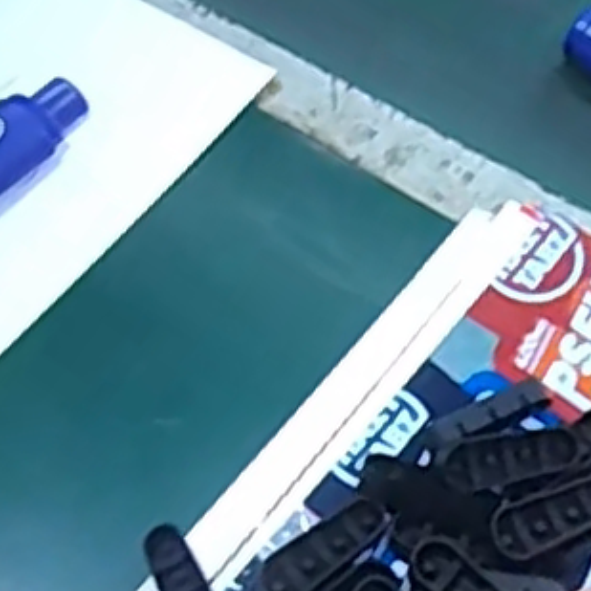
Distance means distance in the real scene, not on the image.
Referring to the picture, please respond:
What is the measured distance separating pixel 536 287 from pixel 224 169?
14.4 centimetres

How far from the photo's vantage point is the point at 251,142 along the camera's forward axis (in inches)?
20.03

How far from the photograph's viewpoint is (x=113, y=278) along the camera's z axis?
0.470m

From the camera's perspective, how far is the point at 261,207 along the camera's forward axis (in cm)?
48.6

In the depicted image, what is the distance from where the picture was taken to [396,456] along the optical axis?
420 mm

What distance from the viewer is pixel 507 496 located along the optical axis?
1.291 ft

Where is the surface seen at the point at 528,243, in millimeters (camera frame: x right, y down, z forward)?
(92, -21, 454)

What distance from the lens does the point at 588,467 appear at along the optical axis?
1.313ft

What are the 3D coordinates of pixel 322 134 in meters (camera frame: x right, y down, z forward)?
(0.012, -0.072, 0.513)

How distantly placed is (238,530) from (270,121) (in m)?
0.192

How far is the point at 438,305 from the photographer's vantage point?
0.447 m

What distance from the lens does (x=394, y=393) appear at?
43.2 centimetres

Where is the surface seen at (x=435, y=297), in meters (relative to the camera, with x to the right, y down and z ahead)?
(0.054, 0.000, 0.452)

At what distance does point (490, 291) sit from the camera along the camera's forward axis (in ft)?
1.468
